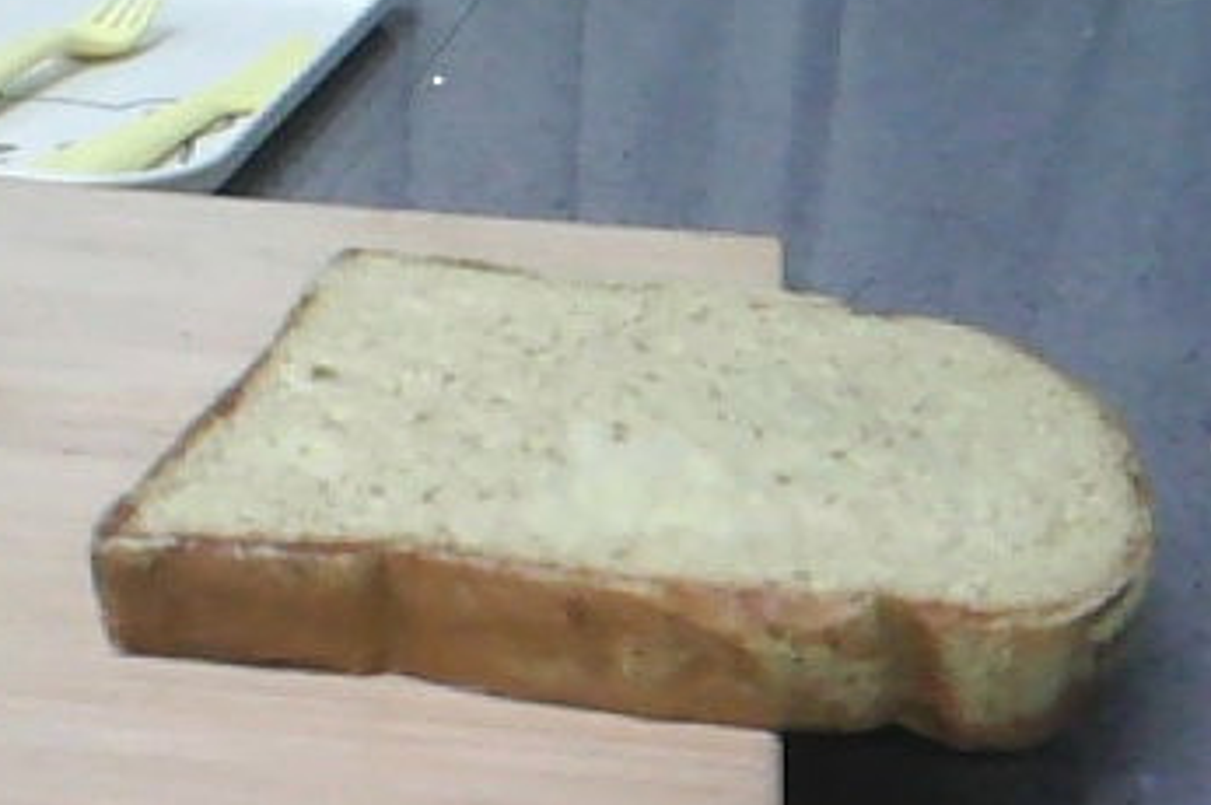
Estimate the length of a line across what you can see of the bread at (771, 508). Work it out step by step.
Actual size ≈ 14.1 cm
Edges: (171, 449), (1153, 547)
Size in pixels = √((1153 − 171)² + (547 − 449)²) = 987 px
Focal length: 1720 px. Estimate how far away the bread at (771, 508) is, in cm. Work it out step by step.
Distance = focal length × actual size ÷ size in pixels = 1720 × 14.1 ÷ 987 = 24.6 cm
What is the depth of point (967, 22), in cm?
65.7
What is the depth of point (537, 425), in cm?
26.5
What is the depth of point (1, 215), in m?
0.383
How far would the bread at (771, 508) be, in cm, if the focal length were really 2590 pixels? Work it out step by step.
Distance = focal length × actual size ÷ size in pixels = 2590 × 14.1 ÷ 987 = 37.0 cm
